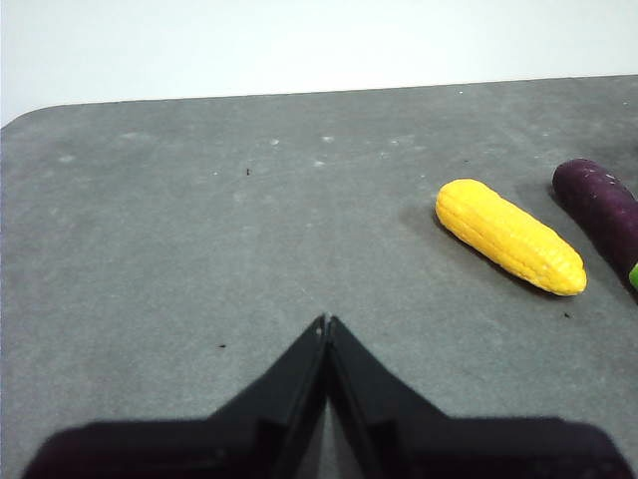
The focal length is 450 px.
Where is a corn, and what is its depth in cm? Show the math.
Position in the image: (509, 237)
Edges: (440, 190), (585, 287)
Size in the image = sqrt((585 - 440)^2 + (287 - 190)^2) = 174 px
Actual size: about 12.9 cm
Distance = focal length * actual size / size in the image = 450 * 12.9 / 174 = 33.4 cm
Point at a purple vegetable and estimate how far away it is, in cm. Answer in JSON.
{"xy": [601, 204], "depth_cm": 35.1}
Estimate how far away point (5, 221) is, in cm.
40.2
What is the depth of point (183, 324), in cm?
29.1
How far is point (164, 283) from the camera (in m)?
0.325
